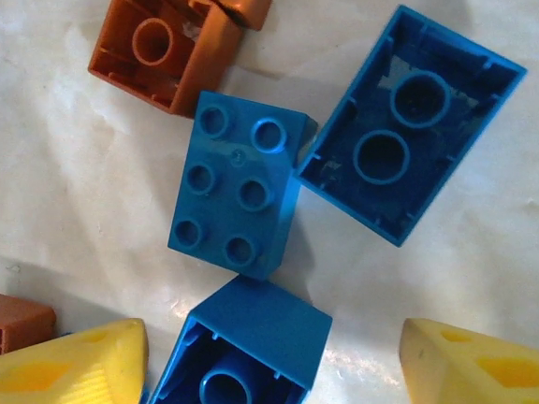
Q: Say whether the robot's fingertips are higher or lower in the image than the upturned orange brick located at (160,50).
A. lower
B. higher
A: A
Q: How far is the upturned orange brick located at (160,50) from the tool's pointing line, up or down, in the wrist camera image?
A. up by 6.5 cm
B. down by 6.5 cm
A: A
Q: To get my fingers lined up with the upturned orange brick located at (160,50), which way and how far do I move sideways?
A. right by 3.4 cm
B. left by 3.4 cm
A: B
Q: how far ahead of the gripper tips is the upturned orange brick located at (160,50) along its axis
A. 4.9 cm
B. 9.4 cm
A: A
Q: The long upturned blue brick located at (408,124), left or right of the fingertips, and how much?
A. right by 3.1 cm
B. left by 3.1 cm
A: A
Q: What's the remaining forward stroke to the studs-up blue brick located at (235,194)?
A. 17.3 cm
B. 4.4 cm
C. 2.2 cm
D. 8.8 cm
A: C
